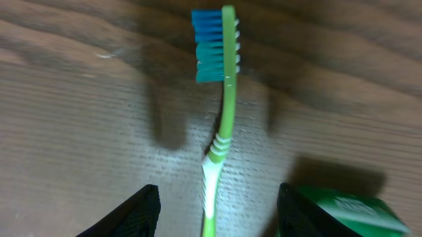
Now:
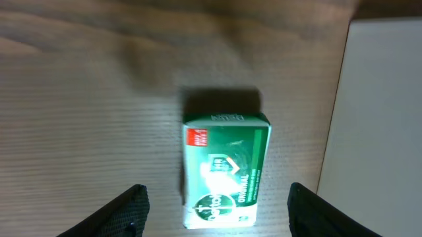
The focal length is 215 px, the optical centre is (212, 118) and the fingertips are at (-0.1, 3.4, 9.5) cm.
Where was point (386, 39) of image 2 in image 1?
out of view
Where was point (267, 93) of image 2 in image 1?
[395, 178]
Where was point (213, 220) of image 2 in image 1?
out of view
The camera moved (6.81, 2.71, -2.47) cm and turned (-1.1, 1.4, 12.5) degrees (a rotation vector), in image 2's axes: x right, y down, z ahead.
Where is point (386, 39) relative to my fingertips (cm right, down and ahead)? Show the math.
In image 1: out of view, so can't triangulate
Estimated depth: about 11.3 cm
Right of the camera: about 9.2 cm
Down from the camera: about -4.3 cm
Offset = (right, down, depth) - fingertips = (9.2, -4.3, 11.3) - (-0.1, 3.4, 9.5) = (9.3, -7.7, 1.8) cm
Is that point where the fingertips would close? no
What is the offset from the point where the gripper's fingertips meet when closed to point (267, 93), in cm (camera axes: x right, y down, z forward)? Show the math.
In image 1: (395, 178)
Lens distortion: small
Corrected for the turn = (395, 178) rotated by (1.1, -1.4, -12.5) degrees = (393, 133)
Shift in x = 393 - 267 = 126 px
Pixels from centre = 393 - 212 = 181 px
Depth = (focal length * move right - pixels from centre * move ahead) / shift = (215 * 6.81 - 181 * (-2.47)) / 126 = (1464.15 - (-447.07)) / 126 = 1911.22 / 126 = 15.2 cm
Right of the camera = (x - centre x) * depth / focal length = (267 - 212) * 15.2 / 215 = 3.9 cm
Down from the camera = (y - centre y) * depth / focal length = (93 - 118) * 15.2 / 215 = -1.8 cm
Offset = (right, down, depth) - fingertips = (3.9, -1.8, 15.2) - (-0.1, 3.4, 9.5) = (4.0, -5.2, 5.7) cm
Is that point where the fingertips would close? no
